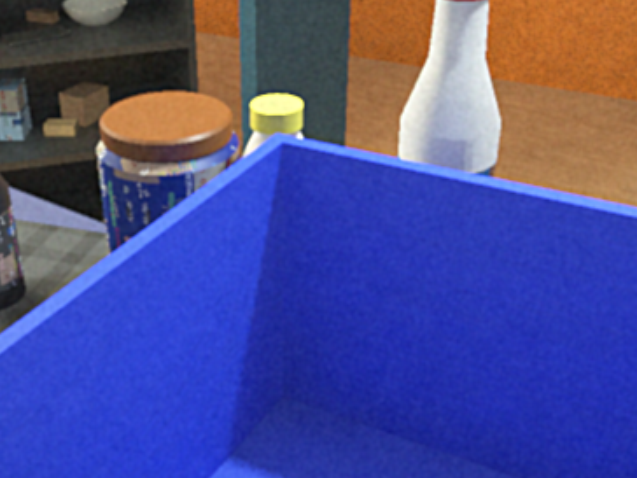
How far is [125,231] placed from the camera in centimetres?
60.8

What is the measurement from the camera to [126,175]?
586mm

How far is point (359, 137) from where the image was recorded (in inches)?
112.94

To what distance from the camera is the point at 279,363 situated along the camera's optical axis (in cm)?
57.6

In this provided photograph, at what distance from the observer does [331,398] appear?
0.575 meters

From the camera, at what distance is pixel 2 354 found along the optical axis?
13.65 inches

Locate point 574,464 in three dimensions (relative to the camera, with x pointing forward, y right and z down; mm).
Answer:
(515, 133, 117)

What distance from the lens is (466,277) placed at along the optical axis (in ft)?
1.629

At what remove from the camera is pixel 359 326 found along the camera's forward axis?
542 millimetres

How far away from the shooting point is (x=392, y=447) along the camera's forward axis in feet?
1.822
